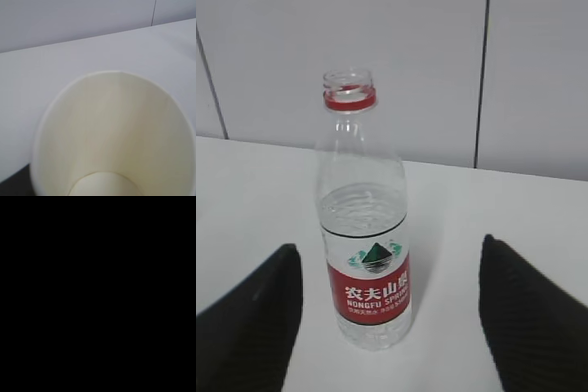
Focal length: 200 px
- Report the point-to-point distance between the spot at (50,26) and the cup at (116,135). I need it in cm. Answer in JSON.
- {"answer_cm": 25.2}
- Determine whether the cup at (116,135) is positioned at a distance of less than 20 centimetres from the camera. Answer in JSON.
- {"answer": true}
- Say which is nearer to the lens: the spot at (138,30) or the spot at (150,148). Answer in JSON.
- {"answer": "spot at (150,148)"}
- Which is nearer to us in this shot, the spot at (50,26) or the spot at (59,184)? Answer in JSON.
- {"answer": "spot at (59,184)"}
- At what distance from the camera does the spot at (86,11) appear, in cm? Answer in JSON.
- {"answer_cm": 35.1}
